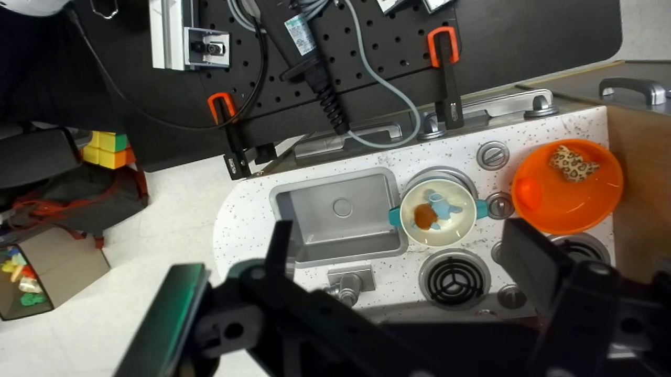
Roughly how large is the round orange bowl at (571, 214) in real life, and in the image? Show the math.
Physical span: about 15.8 cm
Edge pixels: (555, 140), (580, 232)
Span in pixels = sqrt((580 - 555)^2 + (232 - 140)^2) = 95 px
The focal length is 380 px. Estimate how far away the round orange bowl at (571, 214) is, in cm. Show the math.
Distance from the camera = focal length * physical span / span in pixels = 380 * 15.8 / 95 = 63.2 cm
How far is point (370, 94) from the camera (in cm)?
48.1
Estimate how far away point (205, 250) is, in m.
1.626
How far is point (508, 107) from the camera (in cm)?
74.7
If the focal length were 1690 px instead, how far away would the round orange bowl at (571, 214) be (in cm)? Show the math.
Distance from the camera = focal length * physical span / span in pixels = 1690 * 15.8 / 95 = 281.1 cm
